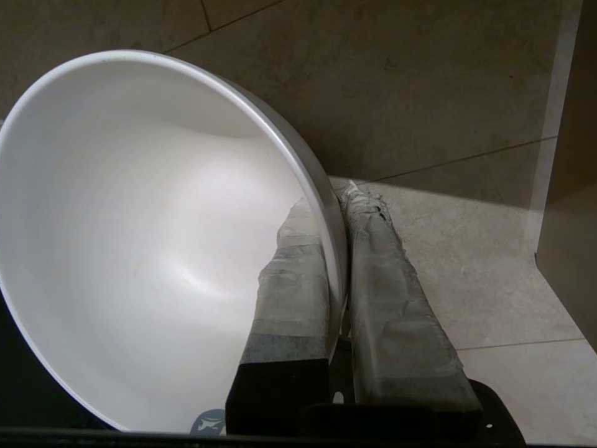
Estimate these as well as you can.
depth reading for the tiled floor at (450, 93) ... 622 mm
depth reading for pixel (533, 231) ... 626 mm
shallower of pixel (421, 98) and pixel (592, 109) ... Pixel (592, 109)
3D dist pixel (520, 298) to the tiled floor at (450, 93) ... 355 mm
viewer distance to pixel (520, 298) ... 658 mm
